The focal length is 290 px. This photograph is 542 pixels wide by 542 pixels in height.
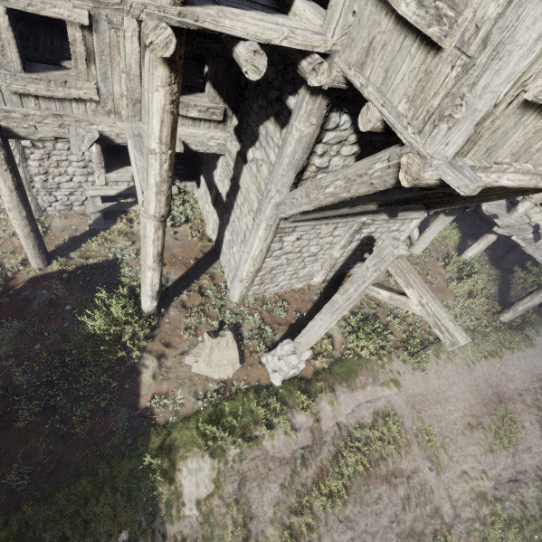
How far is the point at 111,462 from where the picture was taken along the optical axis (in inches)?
224

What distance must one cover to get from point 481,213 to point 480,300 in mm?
3191

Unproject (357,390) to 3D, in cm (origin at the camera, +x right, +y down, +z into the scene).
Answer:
(220, 300, 735)

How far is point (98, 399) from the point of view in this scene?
20.9ft

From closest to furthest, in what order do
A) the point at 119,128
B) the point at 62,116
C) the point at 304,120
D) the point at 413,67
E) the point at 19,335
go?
the point at 413,67
the point at 304,120
the point at 62,116
the point at 119,128
the point at 19,335

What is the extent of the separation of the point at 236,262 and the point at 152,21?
542 centimetres

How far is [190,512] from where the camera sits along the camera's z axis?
5392 mm

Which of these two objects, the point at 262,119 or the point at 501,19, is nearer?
the point at 501,19

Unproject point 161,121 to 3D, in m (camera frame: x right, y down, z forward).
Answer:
(-1.41, -1.94, 3.72)

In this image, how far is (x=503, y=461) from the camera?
7.14 meters

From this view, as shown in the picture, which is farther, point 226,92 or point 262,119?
point 226,92

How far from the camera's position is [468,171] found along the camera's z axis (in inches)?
112

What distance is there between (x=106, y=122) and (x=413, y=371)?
9526mm

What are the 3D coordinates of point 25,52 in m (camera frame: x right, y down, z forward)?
(-5.45, -4.88, 6.39)

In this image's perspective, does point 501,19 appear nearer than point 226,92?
Yes

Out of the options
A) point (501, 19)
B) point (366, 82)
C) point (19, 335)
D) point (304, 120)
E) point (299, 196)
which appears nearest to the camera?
point (501, 19)

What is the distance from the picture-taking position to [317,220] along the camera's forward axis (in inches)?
255

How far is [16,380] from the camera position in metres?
6.47

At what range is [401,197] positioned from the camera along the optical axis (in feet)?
17.5

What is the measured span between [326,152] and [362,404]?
231 inches

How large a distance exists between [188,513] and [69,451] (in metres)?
2.70

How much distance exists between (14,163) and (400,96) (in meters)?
7.21

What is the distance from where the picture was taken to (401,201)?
17.6 feet
